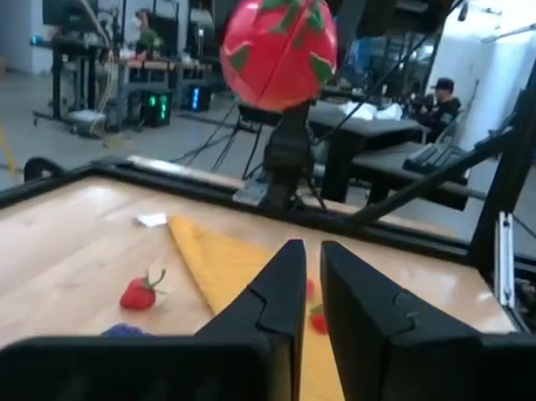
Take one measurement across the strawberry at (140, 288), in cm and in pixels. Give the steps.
Physical size ~ 2.9 cm
Opposite edges: (129, 284), (155, 293)
Size in the image = sqrt((155 - 129)**2 + (293 - 284)**2) = 28 px
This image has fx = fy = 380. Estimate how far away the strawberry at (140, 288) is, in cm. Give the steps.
Depth = focal length * physical size / size in the image = 380 * 2.9 / 28 = 39.4 cm
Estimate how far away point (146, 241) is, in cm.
52.9
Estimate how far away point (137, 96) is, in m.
4.300
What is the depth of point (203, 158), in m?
3.536
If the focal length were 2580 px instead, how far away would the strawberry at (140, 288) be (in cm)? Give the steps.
Depth = focal length * physical size / size in the image = 2580 * 2.9 / 28 = 267.2 cm
